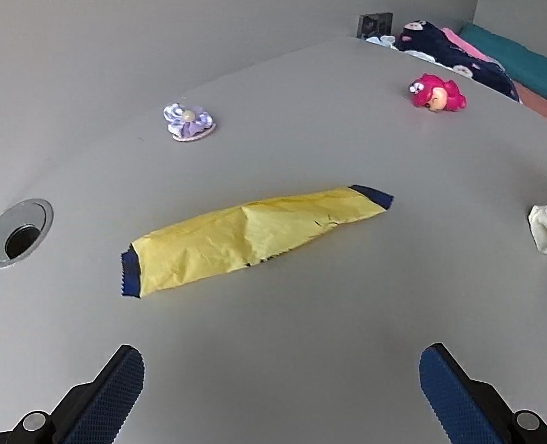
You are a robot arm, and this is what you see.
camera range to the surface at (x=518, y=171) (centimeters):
26.6
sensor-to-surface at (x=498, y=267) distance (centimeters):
18.2
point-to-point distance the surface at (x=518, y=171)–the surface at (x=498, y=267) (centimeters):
14.8
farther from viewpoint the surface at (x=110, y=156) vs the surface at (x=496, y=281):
surface at (x=110, y=156)
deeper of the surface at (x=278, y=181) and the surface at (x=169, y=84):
surface at (x=169, y=84)
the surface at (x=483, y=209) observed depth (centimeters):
22.0
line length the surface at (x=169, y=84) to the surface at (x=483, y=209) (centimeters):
29.9
